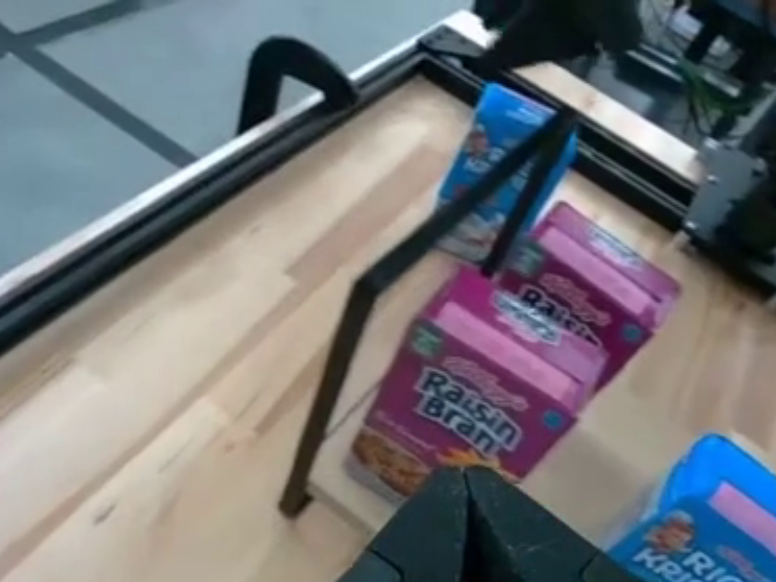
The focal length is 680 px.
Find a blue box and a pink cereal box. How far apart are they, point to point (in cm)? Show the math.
Blue box: at (733, 543), depth ≈ 24.5 cm
Pink cereal box: at (493, 376), depth ≈ 26.1 cm
Difference in the image plane ≈ 10.5 cm
Depth difference = 26.1 − 24.5 = 1.6 cm
Straight-line distance = √(difference in the image plane² + depth difference²) = √(10.5² + 1.6²) = 10.6 cm
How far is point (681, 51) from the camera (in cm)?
257.7
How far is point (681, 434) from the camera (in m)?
0.442
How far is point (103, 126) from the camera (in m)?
1.843
